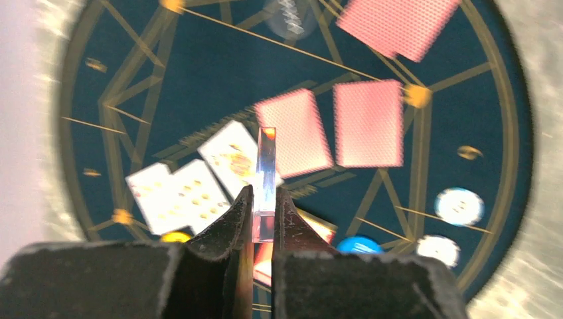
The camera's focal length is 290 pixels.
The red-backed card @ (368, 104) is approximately 2.7 in in width.
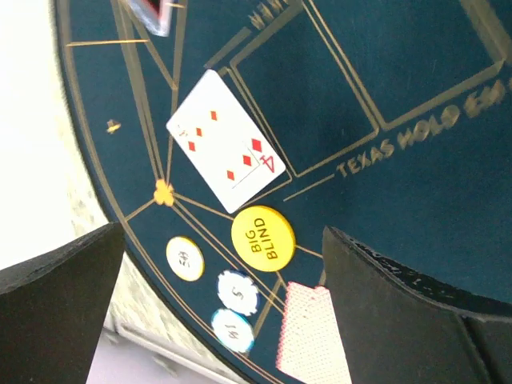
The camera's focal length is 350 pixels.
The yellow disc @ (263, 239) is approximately 2.0 in in width.
